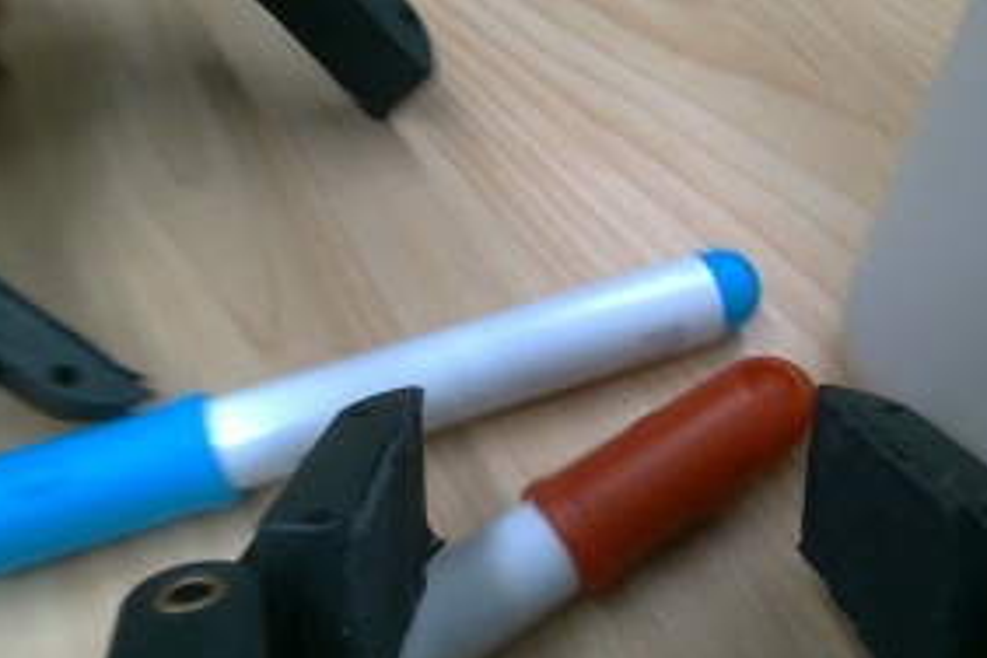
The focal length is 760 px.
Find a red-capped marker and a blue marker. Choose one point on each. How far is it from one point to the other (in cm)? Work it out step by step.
Red-capped marker: pixel (631, 495), depth ≈ 10.3 cm
Blue marker: pixel (64, 495), depth ≈ 10.2 cm
Gap across the image ≈ 7.7 cm
Depth gap = 10.3 − 10.2 = 0.1 cm
Total distance = √(gap across the image² + depth gap²) = √(7.7² + 0.1²) = 7.7 cm
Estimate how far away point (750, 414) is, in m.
0.11
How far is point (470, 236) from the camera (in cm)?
14.9
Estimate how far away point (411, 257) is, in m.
0.15
